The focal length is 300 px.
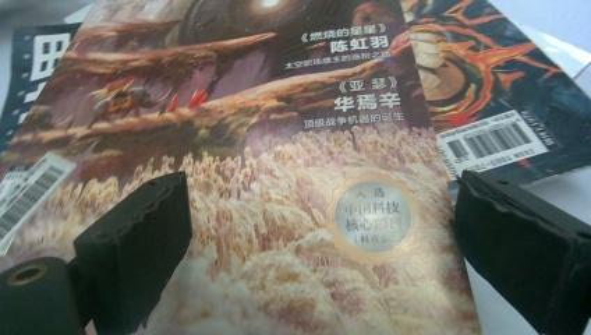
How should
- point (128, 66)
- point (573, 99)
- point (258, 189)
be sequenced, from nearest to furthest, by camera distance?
1. point (258, 189)
2. point (573, 99)
3. point (128, 66)

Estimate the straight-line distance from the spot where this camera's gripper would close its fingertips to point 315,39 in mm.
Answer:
71

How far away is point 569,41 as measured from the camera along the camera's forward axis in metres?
0.17

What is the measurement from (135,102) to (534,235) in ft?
0.48

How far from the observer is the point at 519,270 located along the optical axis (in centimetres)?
6.8

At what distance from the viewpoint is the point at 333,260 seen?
0.282 ft

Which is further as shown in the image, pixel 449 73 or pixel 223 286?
pixel 449 73

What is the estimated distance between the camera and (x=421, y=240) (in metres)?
0.09

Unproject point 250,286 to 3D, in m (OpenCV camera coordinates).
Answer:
(-0.012, 0.034, 0.086)

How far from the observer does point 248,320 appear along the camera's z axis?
0.08 m

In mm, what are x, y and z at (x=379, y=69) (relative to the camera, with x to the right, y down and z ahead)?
(34, -39, 119)

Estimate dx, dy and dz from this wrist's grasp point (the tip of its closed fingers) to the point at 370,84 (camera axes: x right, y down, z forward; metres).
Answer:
(0.020, -0.040, 0.003)

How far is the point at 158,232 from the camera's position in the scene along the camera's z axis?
0.07 metres

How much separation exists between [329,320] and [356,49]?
10.4 cm

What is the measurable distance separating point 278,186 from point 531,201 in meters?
0.07

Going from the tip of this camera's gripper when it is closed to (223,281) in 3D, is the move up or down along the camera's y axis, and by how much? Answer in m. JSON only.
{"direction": "down", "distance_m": 0.024}

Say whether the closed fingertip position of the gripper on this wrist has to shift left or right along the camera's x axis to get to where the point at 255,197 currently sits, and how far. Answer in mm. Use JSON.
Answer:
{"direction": "left", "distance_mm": 21}

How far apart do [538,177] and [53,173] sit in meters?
0.18

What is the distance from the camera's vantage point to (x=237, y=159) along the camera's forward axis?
0.10m

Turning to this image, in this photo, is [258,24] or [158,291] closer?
[158,291]

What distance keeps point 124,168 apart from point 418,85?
113 mm

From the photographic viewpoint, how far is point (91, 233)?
62mm

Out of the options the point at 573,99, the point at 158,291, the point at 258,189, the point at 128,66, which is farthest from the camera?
the point at 128,66

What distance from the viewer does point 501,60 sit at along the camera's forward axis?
139mm

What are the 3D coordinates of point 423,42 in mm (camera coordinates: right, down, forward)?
(64, -62, 149)

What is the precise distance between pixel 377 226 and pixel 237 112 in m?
0.07

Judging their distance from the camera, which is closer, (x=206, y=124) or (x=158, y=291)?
(x=158, y=291)
